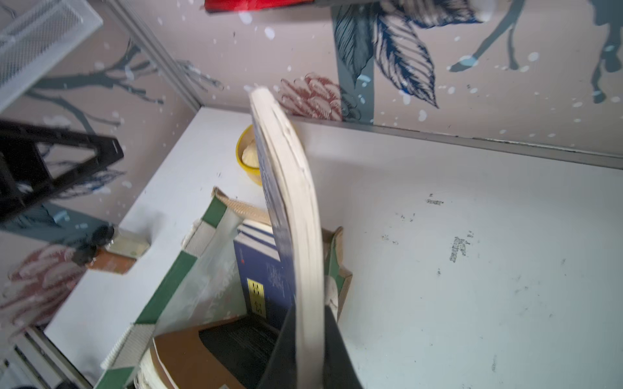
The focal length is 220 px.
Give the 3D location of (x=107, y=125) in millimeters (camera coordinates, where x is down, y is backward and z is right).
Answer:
(-172, -600, -558)

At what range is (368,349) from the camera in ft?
1.193

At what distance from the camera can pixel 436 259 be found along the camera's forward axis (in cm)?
39.7

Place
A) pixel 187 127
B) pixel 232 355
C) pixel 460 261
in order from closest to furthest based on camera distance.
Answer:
1. pixel 232 355
2. pixel 460 261
3. pixel 187 127

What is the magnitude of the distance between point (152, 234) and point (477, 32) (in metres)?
0.811

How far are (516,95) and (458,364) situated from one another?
0.449 m

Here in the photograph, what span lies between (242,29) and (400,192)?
505 millimetres

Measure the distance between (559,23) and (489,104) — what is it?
0.462 ft

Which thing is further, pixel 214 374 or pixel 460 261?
pixel 460 261

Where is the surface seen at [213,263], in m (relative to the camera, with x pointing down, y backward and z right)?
(0.097, -0.318, -0.141)

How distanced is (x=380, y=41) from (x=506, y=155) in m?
0.338

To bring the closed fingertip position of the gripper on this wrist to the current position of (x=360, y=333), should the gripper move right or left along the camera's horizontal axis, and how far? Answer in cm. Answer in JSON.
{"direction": "right", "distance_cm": 8.8}

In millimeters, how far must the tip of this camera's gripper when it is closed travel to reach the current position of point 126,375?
274

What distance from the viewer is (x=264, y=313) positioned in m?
0.397

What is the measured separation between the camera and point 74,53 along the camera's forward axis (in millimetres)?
515

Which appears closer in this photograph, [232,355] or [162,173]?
[232,355]

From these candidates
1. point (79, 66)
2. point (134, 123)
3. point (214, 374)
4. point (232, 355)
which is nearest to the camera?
point (214, 374)

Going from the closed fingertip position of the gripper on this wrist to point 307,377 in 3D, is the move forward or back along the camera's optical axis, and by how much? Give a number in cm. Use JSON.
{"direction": "back", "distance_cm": 2.9}

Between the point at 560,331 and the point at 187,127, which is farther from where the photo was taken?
the point at 187,127

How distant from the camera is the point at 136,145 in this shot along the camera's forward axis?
67.5cm

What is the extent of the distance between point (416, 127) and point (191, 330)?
59.6 centimetres

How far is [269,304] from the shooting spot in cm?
37.2

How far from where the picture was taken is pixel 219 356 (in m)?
0.281

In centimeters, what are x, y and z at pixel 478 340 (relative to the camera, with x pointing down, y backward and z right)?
(21.2, -33.4, 25.9)

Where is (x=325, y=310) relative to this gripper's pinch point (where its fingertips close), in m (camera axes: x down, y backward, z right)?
(-0.006, 0.007, 0.006)

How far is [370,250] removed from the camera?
432 mm

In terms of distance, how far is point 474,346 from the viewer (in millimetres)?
332
